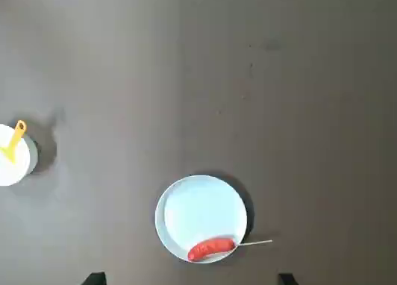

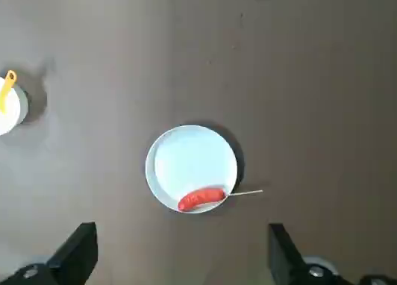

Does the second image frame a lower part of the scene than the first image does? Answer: Yes.
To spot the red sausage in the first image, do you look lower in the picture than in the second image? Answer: Yes.
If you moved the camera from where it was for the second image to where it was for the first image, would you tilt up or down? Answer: Up.
